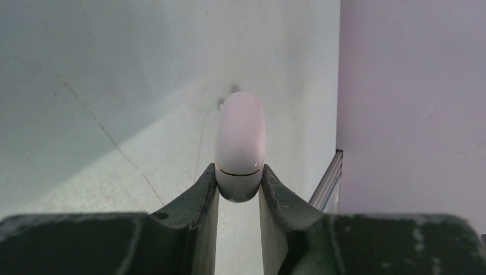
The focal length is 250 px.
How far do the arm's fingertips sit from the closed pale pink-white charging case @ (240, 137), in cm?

4.7 cm

